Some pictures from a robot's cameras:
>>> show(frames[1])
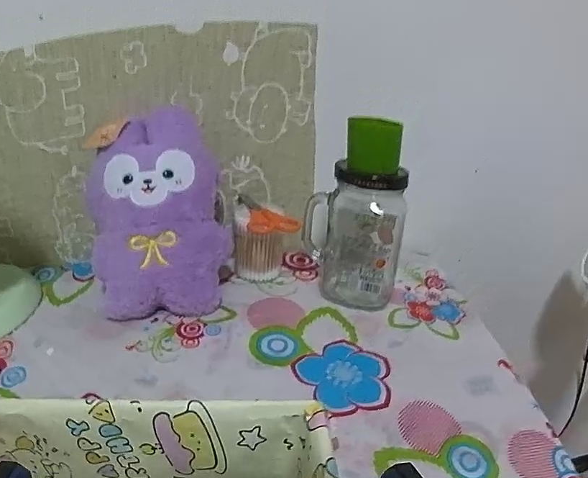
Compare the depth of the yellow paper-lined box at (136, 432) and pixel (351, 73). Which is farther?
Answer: I'd go with pixel (351, 73).
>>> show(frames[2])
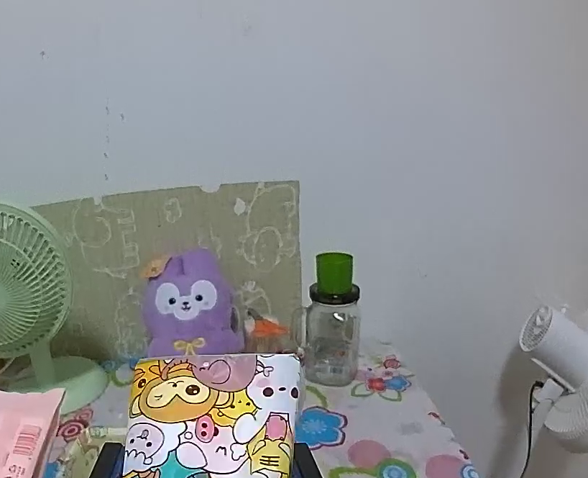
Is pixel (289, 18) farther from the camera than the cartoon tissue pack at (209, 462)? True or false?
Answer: True
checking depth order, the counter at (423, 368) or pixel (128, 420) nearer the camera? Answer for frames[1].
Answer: The nearer one is pixel (128, 420).
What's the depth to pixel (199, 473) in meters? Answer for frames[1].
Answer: Around 0.199 m.
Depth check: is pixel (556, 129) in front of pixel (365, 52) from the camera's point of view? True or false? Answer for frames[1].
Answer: False
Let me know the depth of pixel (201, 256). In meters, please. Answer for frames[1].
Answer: Close to 0.418 m.
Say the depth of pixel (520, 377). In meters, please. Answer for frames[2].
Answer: The camera is 0.867 m from pixel (520, 377).
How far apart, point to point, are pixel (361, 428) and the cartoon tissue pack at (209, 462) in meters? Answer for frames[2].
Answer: Straight line: 0.485 m.
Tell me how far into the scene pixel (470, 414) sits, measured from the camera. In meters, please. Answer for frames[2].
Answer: 0.868 m.
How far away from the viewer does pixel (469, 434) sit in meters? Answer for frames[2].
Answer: The camera is 0.880 m from pixel (469, 434).
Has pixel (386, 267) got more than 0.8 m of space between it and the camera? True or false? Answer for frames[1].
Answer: False
